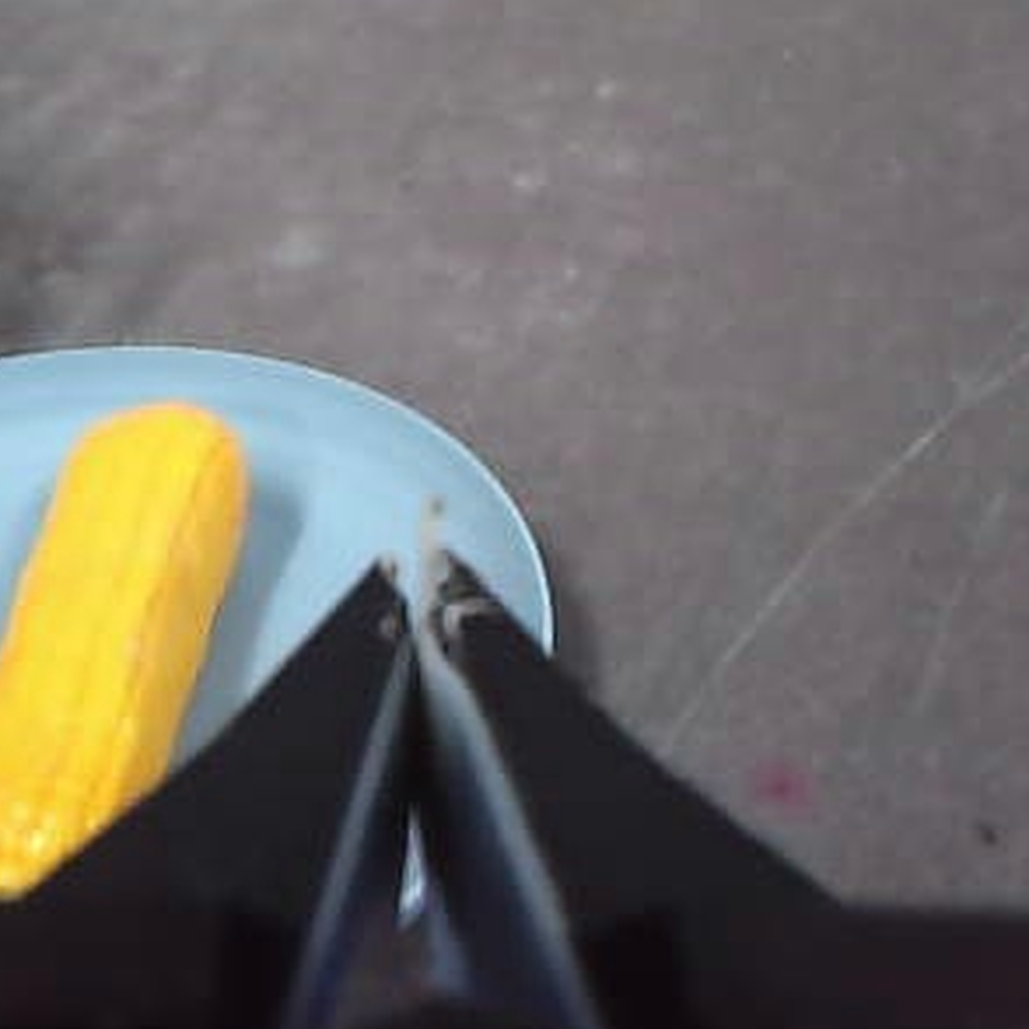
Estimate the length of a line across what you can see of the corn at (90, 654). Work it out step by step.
Physical size ~ 3.8 cm
Opposite edges: (7, 625), (192, 689)
Size in pixels = sqrt((192 - 7)**2 + (689 - 625)**2) = 196 px
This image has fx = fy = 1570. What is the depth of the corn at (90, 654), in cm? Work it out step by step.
Depth = focal length * physical size / size in pixels = 1570 * 3.8 / 196 = 30.4 cm
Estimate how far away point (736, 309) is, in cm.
46.0
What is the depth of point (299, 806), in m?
0.088
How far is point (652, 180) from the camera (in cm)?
53.5
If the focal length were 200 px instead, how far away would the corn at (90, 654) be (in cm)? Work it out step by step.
Depth = focal length * physical size / size in pixels = 200 * 3.8 / 196 = 3.9 cm
